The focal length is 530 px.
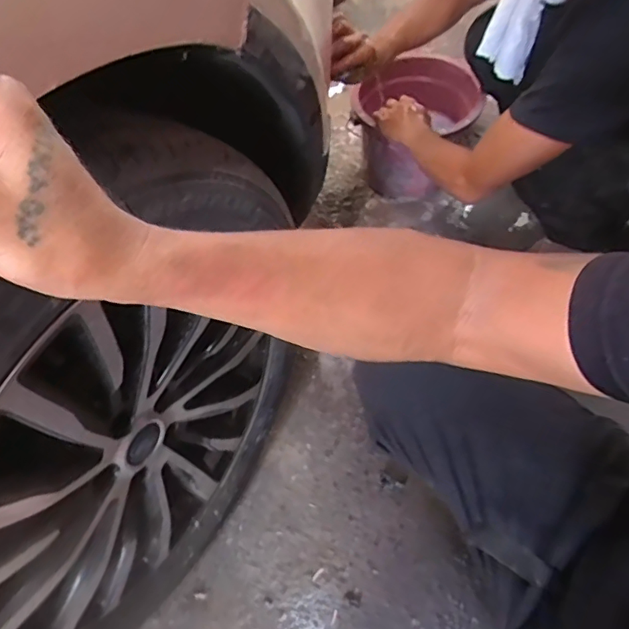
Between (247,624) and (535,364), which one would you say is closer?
(535,364)

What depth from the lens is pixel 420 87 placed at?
1.231m

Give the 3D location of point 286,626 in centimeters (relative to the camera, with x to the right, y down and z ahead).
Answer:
(-4.2, 45.5, 77.0)

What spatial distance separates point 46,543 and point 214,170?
396 mm

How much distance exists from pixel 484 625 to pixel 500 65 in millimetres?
869

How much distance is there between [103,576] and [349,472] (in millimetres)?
427

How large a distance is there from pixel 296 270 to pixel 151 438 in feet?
1.290

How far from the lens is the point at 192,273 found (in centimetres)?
26.2

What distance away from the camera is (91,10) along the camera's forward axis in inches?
11.85

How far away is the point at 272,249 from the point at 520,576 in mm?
395

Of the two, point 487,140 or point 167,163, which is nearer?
point 167,163

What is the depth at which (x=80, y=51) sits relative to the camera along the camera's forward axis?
29.6cm

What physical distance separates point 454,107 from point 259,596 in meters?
1.054

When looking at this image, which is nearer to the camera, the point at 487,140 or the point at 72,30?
the point at 72,30

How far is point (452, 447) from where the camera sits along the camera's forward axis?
1.911 feet

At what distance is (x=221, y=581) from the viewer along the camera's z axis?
0.818 m

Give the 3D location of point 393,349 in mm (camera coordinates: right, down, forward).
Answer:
(51, 23, 355)

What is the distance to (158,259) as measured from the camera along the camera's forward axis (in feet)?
0.830

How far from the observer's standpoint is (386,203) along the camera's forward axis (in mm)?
1248

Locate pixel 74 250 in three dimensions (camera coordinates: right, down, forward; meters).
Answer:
(-0.104, -0.028, 0.223)

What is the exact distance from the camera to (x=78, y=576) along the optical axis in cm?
59.0

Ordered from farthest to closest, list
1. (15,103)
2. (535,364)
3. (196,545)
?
(196,545), (535,364), (15,103)

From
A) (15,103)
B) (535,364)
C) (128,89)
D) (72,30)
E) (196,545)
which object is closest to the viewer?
(15,103)
